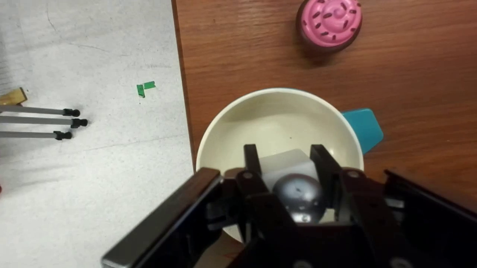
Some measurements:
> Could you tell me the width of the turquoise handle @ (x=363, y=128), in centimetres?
Somewhere near 1.7 centimetres.
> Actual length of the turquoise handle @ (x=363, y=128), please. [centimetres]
It's about 3.0 centimetres long.
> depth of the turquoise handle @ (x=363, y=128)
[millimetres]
The camera is 198 millimetres from the turquoise handle @ (x=363, y=128).
